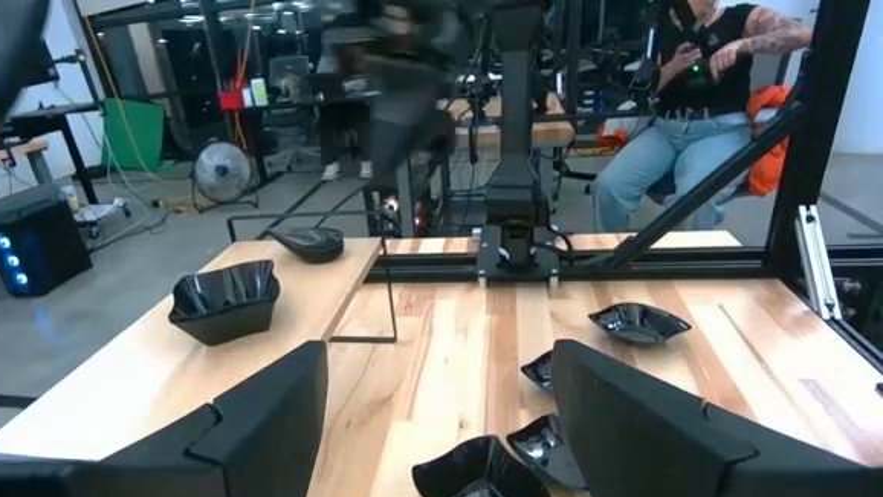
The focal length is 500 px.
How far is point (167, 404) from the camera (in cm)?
35.2
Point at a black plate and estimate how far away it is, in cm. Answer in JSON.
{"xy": [477, 487], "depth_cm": 41.8}
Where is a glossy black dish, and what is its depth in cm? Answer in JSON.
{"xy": [313, 243], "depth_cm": 54.4}
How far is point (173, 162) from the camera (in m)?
5.25
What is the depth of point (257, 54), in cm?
429.8
